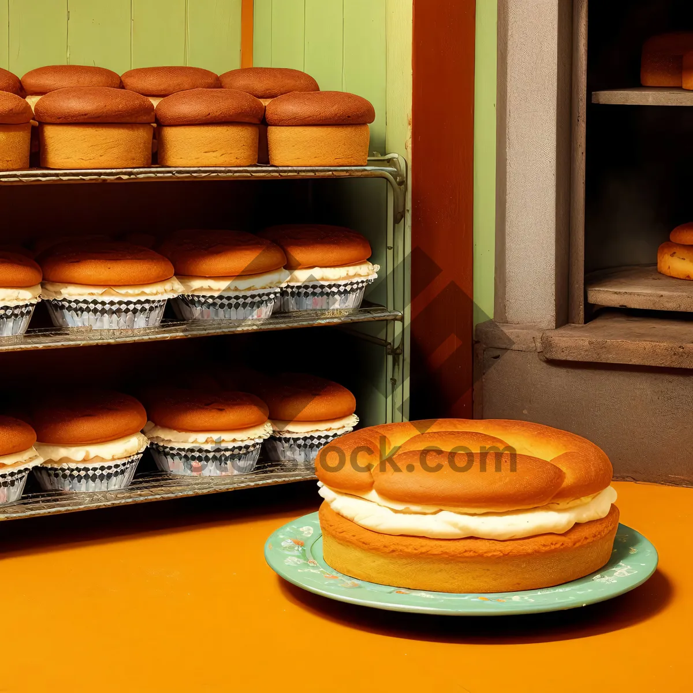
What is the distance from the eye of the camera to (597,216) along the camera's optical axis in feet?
10.1

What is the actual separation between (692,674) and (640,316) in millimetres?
1433

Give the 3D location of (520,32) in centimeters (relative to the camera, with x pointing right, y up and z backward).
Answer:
(45, 81, -260)

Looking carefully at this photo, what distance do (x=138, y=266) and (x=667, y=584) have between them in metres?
1.24

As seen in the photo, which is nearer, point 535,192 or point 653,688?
point 653,688

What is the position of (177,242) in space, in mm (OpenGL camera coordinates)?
(-393, 241, -2328)

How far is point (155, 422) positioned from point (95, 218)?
0.61 metres

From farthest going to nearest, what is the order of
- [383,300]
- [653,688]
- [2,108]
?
1. [383,300]
2. [2,108]
3. [653,688]

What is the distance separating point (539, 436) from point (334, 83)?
49.6 inches

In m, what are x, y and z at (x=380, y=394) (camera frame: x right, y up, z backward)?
(0.09, -0.12, -2.53)

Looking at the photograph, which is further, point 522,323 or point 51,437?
point 522,323

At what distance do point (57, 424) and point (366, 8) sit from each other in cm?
129

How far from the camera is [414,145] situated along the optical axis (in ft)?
8.20

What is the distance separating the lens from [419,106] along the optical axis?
8.20ft

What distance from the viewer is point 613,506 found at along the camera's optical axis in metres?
1.80

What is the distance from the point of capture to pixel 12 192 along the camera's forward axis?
96.0 inches

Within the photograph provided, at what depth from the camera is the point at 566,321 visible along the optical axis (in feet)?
8.93

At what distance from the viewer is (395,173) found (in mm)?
2355

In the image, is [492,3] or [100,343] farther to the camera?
[492,3]

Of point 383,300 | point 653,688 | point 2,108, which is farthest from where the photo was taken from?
point 383,300

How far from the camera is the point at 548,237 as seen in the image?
2.64 metres

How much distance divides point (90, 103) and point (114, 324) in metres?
0.46

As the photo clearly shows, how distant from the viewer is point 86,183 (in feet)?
8.34
